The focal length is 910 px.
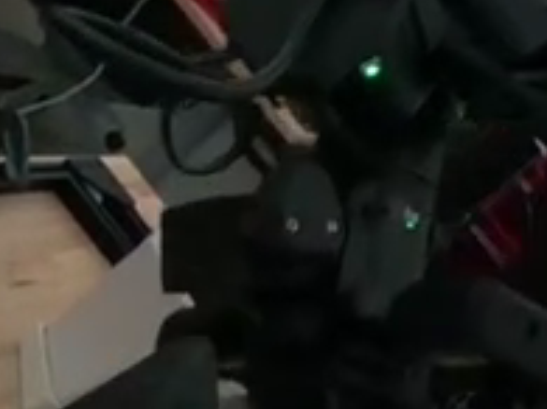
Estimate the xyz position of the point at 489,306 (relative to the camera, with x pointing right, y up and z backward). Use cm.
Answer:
(7.9, -3.7, -32.5)

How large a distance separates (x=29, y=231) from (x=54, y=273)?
4.6 centimetres

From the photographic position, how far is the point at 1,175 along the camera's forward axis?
78.7cm

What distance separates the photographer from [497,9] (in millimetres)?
343

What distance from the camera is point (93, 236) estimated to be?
2.818 feet

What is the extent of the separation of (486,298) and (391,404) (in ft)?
0.199

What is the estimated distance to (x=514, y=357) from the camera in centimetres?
32.2

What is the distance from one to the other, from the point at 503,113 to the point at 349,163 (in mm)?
69

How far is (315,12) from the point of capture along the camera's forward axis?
320mm

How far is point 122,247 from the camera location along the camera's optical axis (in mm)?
850

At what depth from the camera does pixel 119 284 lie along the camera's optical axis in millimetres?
602

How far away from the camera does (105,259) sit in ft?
2.770

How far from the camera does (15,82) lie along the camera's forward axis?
322.6 cm

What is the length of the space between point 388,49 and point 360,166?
2.20 inches

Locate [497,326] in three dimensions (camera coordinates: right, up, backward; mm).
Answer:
(82, -44, -322)

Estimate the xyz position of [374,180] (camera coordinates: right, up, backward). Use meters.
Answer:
(0.041, 0.009, -0.364)

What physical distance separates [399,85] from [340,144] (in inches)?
1.27
